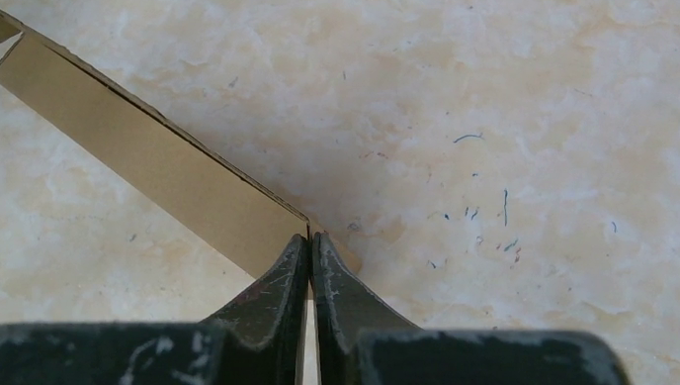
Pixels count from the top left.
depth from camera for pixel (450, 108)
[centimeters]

Around 31.2 centimetres

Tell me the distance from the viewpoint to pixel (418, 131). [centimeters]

Around 31.1 centimetres

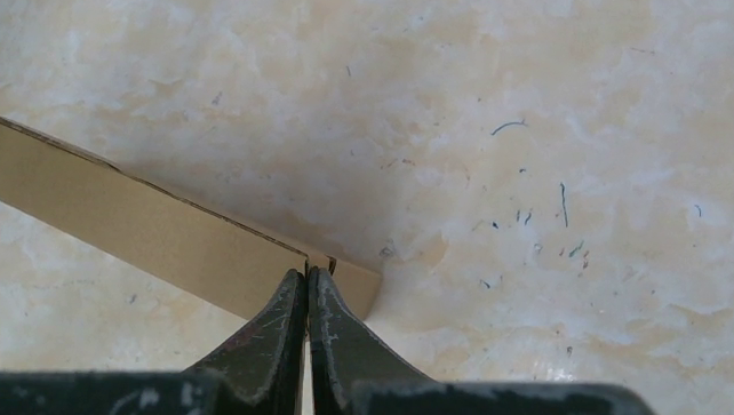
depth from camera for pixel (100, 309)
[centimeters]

Around 31.4 centimetres

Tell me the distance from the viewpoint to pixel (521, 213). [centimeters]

Around 28.9 centimetres

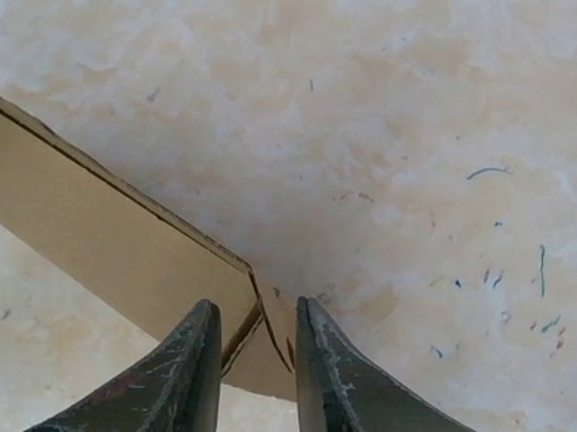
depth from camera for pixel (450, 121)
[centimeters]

Around 33.1 centimetres

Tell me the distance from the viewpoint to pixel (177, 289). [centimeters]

Around 18.1 centimetres

